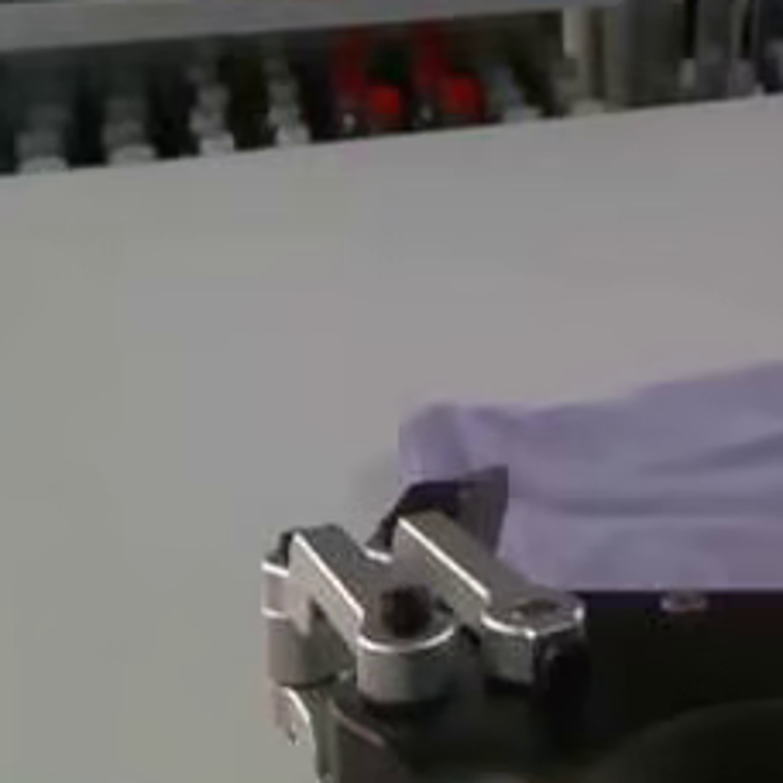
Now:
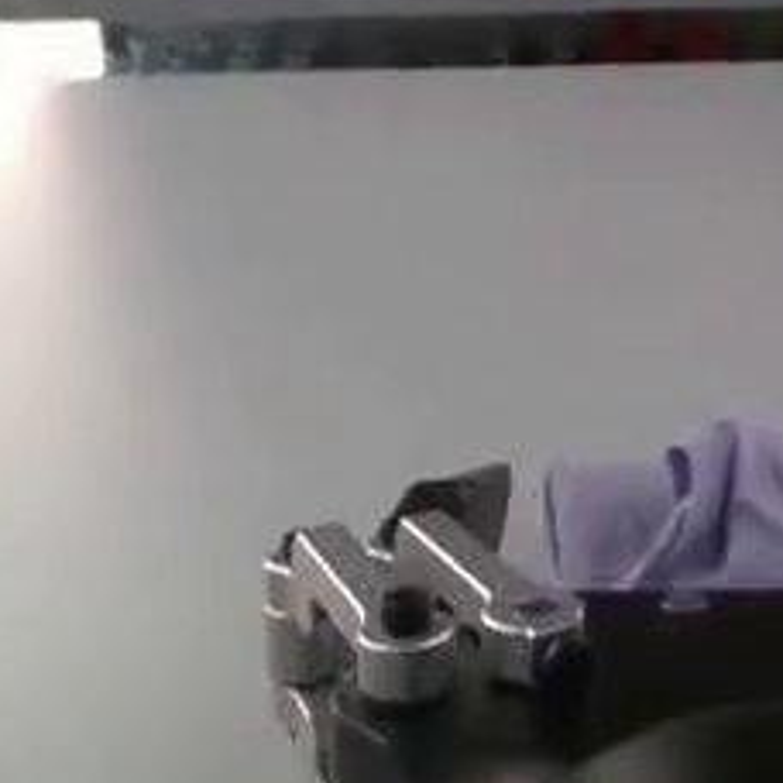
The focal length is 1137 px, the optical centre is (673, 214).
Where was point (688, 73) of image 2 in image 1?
[484, 136]
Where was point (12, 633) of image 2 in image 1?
out of view
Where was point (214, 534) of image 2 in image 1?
out of view
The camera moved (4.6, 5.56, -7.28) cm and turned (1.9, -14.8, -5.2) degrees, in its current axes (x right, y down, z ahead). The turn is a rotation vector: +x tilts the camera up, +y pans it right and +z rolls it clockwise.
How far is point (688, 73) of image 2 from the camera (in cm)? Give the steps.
Same point in image 1: (484, 136)
Lens distortion: small
With the camera's turn undone = (484, 136) rotated by (-1.9, 14.8, 5.2) degrees = (785, 171)
Shift in y = 171 - 73 = 98 px
Pixels from centre = 171 - 214 = -43 px
Depth = (focal length * move down - pixels from centre * move ahead) / shift = (1137 * 5.56 - (-43) * (-7.28)) / 98 = (6321.72 - 313.04) / 98 = 6008.68 / 98 = 61.3 cm
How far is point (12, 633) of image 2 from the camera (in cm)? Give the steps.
Same point in image 1: out of view, so can't triangulate
Estimated depth ≈ 26.2 cm
